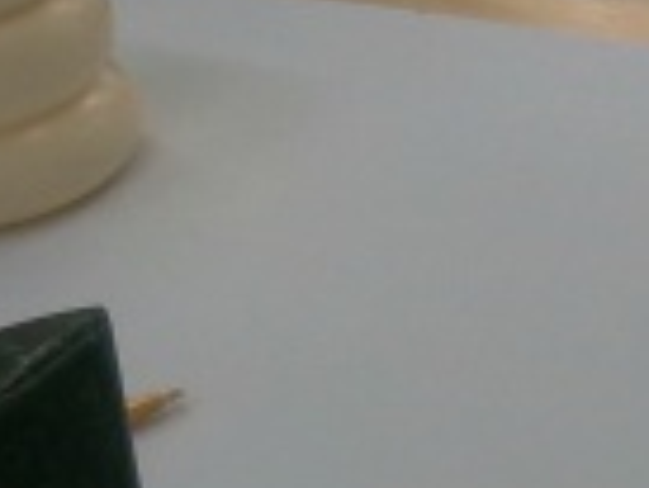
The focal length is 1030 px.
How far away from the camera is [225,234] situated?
0.35m

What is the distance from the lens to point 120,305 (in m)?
0.32

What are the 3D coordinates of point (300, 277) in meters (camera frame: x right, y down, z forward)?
(-0.006, 0.010, 0.320)

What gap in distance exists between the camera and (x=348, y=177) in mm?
369

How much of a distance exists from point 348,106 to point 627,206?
0.14 metres

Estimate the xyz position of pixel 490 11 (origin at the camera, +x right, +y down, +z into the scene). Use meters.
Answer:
(0.087, -0.120, 0.543)

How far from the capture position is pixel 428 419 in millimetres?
254

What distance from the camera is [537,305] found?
0.29m

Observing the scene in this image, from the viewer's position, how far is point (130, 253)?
0.35 m

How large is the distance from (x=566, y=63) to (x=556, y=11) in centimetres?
12.0

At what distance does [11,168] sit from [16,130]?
0.01 m

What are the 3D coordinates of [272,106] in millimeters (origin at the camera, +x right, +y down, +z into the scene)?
(-18, -53, 429)

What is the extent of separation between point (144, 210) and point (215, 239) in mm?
35

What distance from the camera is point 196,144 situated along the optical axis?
0.41 metres

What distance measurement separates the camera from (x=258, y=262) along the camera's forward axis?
0.33 meters

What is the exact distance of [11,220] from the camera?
0.37 m
